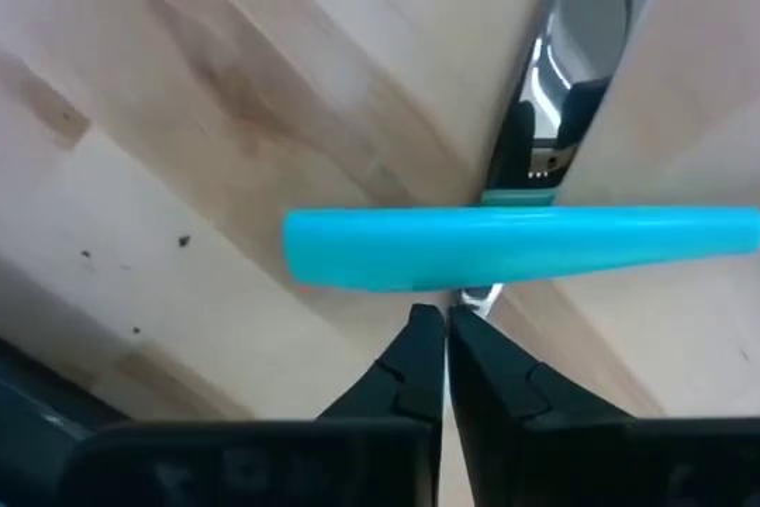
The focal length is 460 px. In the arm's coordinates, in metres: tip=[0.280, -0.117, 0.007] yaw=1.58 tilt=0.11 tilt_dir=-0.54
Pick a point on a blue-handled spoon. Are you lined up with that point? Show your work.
Blue-handled spoon: pixel (525, 248)
Spot straight below the gripper: (453, 300)
Error right in the image ≈ 0.013 m
Error up in the image ≈ 0.022 m
Image right, in the arm's axes = (cos(yaw), sin(yaw)) = (cos(1.58), sin(1.58)) = (-0.009, 1.000)
Image up, in the arm's axes = (-sin(yaw), cos(yaw)) = (-1.000, -0.009)
Move = error right · image right + error up · image up = 0.013 · (-0.009, 1.000) + 0.022 · (-1.000, -0.009) = (-0.022, 0.013) m
New position = tip + move = (0.280, -0.117) + (-0.022, 0.013) = (0.258, -0.104) m
Distance to move = √((-0.022)² + 0.013²) = 0.026 m
Lined up (within 0.02 m)? 0.026 ≥ 0.02, so no
